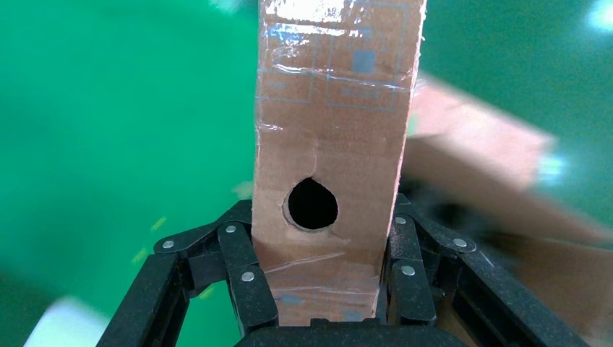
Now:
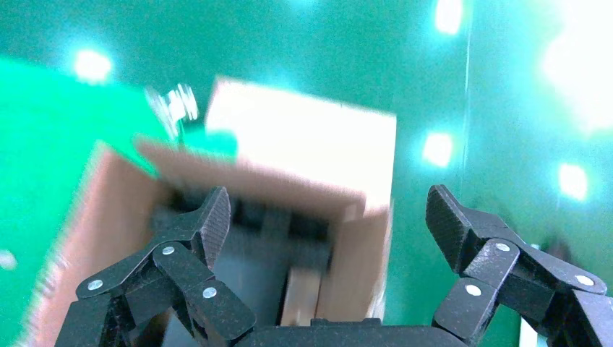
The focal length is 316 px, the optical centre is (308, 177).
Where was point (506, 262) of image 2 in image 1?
on the gripper
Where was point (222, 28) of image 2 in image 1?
[449, 27]
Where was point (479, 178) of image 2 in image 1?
out of view
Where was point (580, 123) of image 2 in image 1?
out of view
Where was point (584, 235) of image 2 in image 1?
out of view
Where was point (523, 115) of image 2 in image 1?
out of view
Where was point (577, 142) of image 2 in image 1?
out of view
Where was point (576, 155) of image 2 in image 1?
out of view
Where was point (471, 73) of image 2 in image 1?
out of view
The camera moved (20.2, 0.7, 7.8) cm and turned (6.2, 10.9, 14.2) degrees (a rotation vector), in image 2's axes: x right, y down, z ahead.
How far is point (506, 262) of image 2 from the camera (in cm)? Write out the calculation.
Same point in image 1: it moves with the camera, so can't triangulate
Depth ≈ 9.4 cm
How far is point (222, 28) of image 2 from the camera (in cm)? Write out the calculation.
Same point in image 1: (449, 27)
Lens distortion: small
With the camera's turn undone = (449, 27) rotated by (-6.2, -10.9, -14.2) degrees = (345, 53)
Shift in x = 345 − 222 = 123 px
Pixels from centre = 345 − 308 = 37 px
Depth = (focal length × move right − pixels from centre × move ahead) / shift = (316 × 20.2 − 37 × 7.8) / 123 = (6383.2 − 288.6) / 123 = 6094.6 / 123 = 49.5 cm
